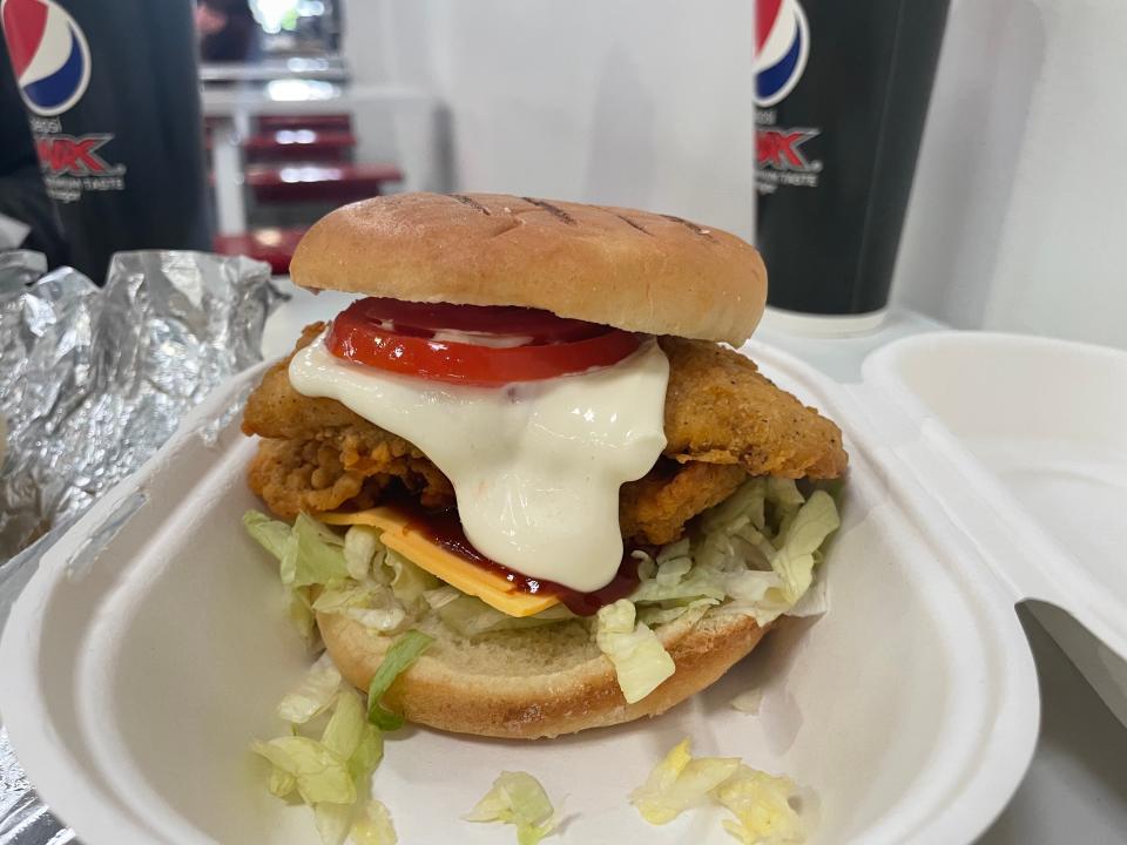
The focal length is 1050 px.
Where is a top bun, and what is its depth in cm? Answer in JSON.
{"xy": [540, 261], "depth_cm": 23.1}
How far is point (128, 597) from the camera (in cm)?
22.6
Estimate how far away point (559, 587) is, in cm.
24.9
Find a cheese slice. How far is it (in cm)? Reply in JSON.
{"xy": [444, 561], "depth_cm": 25.6}
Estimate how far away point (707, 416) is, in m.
0.252
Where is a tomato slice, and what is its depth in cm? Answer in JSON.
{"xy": [473, 362], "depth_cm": 24.9}
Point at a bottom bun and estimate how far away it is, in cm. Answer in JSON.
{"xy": [535, 674], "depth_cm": 24.2}
